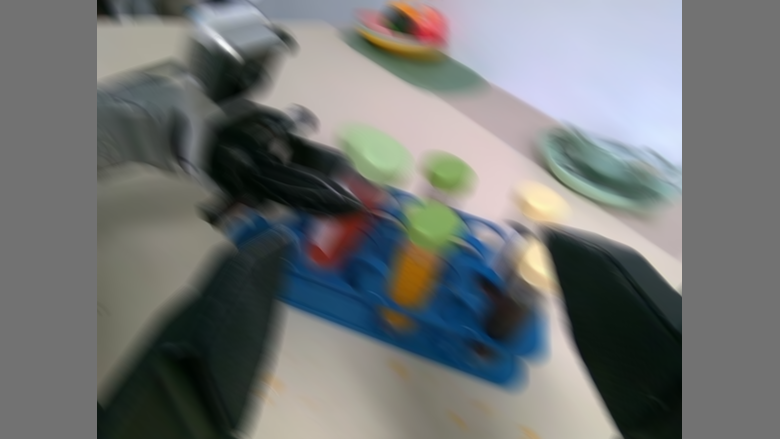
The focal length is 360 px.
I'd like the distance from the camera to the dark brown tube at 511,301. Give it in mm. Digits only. 226
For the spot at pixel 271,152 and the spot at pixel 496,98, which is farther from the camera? spot at pixel 496,98
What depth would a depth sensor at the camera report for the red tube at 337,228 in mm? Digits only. 230
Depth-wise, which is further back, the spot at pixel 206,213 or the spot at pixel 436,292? spot at pixel 436,292
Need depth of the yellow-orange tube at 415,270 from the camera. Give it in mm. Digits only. 226
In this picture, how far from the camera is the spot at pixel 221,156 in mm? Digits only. 218
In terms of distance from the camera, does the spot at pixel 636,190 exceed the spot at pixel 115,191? yes
